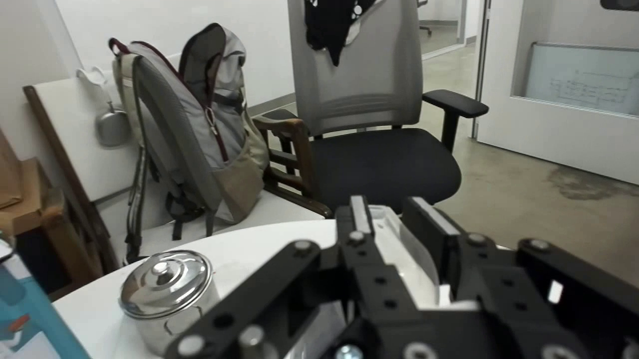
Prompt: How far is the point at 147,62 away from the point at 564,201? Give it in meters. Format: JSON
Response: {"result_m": 1.981}

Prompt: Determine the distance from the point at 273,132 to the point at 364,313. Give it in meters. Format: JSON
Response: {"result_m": 0.881}

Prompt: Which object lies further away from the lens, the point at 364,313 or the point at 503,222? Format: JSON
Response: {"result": "point at 503,222"}

